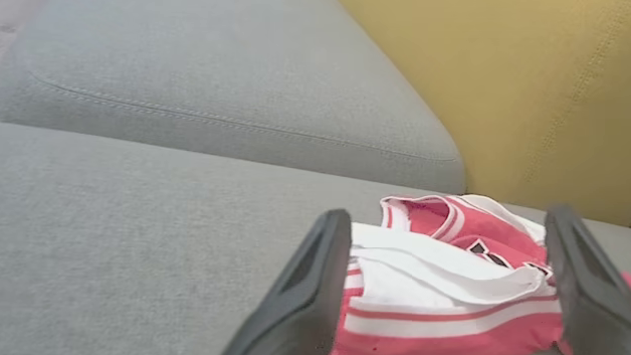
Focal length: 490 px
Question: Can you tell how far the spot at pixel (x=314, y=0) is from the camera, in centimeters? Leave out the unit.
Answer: 112.9

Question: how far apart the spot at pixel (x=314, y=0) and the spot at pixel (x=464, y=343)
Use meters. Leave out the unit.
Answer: 1.000

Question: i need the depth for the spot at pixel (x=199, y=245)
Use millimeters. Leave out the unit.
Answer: 310

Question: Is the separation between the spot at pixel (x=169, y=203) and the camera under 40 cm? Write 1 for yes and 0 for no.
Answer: 1

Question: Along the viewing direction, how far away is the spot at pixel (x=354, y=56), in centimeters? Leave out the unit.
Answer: 83.2

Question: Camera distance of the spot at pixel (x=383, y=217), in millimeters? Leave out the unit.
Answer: 388

